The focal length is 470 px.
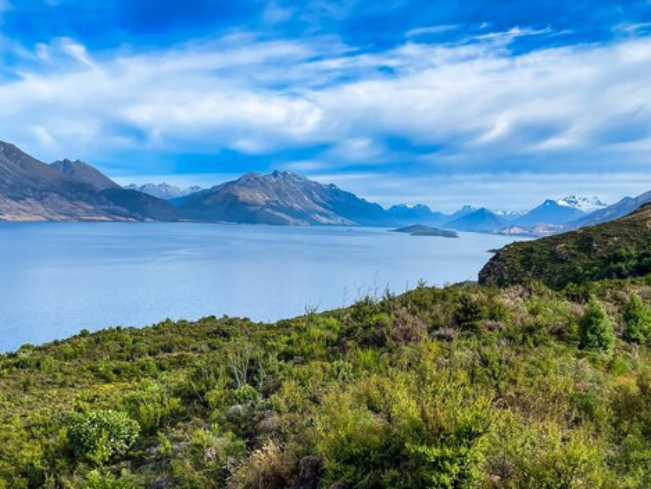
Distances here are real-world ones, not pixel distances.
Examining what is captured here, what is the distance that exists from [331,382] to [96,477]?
490 cm

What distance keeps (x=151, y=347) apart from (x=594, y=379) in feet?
104

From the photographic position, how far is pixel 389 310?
16.3m

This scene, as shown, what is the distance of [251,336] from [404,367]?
2386cm

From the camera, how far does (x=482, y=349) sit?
1164 cm

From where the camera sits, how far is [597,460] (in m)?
5.49

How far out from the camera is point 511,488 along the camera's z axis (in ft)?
18.1

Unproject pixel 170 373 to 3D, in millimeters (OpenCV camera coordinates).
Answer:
(-8005, 6638, 24222)

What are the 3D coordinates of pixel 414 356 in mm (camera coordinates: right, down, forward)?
(2199, 2768, 11480)

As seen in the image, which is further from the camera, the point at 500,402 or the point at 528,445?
the point at 500,402

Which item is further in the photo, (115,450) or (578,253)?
(578,253)

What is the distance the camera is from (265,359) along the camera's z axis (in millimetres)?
13848

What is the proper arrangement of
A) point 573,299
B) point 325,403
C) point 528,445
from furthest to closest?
point 573,299
point 325,403
point 528,445

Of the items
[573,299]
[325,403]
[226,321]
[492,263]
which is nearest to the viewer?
[325,403]

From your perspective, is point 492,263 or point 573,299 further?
point 492,263

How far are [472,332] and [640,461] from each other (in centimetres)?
766

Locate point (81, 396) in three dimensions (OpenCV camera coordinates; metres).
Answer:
(-9.72, 6.07, 18.77)

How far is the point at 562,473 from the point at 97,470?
805cm

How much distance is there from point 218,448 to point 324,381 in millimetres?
3124

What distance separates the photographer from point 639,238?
56683mm

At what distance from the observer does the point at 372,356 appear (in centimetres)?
1246

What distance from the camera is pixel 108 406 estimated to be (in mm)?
13529

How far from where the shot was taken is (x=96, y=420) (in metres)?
10.2
